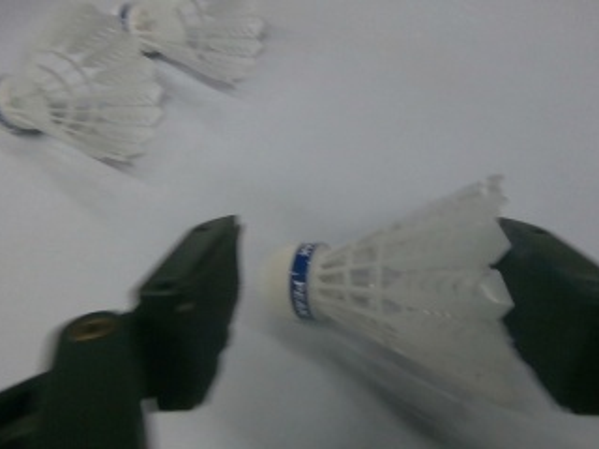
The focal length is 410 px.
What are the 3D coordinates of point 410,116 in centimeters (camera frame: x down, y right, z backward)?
(-5.3, 5.5, -19.6)

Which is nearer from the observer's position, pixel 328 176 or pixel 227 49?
pixel 328 176

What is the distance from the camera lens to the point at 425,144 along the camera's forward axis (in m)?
0.18

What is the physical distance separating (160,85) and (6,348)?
0.14m

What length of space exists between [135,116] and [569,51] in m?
0.23

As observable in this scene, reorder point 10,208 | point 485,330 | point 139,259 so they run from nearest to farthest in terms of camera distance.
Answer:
point 485,330 → point 139,259 → point 10,208

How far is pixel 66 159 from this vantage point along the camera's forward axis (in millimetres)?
201

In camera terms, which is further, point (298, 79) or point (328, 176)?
point (298, 79)

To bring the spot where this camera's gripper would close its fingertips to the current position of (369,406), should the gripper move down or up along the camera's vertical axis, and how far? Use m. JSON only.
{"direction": "down", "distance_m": 0.052}

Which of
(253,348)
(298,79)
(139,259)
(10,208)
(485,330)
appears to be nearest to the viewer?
(485,330)

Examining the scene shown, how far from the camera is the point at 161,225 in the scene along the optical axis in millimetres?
175

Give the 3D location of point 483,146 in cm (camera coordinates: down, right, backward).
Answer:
(-3.6, 8.5, -18.1)

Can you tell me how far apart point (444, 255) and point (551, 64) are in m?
0.18

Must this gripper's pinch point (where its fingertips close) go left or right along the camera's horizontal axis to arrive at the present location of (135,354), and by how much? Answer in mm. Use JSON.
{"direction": "left", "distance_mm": 41}

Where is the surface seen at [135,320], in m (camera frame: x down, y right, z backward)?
(0.016, -0.027, -0.069)

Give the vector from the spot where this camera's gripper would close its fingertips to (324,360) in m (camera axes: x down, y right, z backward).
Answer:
(0.040, -0.007, -0.027)

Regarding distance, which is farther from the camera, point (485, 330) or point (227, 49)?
point (227, 49)

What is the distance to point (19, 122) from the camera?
0.19 metres

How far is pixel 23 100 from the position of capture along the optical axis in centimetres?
17.7

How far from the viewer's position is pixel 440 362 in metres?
0.09

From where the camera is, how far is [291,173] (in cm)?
18.4

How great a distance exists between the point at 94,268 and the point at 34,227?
0.126 ft

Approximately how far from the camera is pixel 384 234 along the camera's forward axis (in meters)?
0.10

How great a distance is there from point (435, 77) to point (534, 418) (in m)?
0.16

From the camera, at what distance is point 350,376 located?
0.14m

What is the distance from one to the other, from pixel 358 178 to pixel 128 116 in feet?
0.38

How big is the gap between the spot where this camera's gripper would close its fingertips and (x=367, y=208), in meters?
0.06
